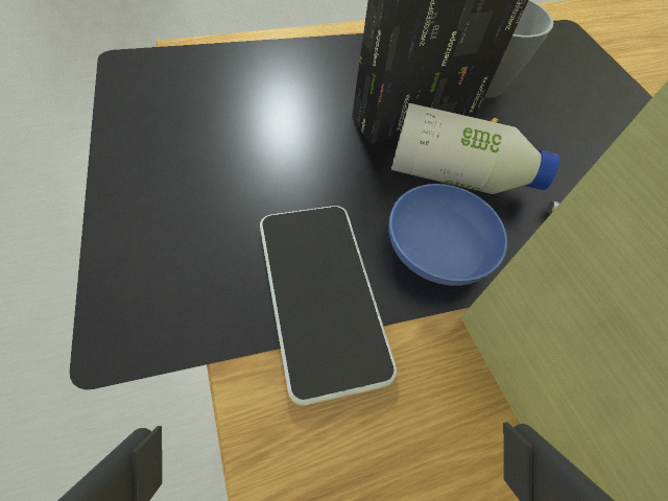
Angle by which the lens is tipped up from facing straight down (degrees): 33
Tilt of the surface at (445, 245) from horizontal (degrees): 0
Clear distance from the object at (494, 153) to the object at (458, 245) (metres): 0.008
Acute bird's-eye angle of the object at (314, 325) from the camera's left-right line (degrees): 77
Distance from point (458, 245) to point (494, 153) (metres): 0.074
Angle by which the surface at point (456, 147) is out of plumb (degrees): 44
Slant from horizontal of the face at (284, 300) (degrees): 0
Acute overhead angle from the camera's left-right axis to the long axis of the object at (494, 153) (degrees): 14
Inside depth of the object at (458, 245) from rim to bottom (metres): 0.017
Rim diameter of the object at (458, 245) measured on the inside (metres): 0.083
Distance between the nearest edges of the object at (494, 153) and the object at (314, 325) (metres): 0.055
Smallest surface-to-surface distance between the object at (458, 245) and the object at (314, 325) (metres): 0.024
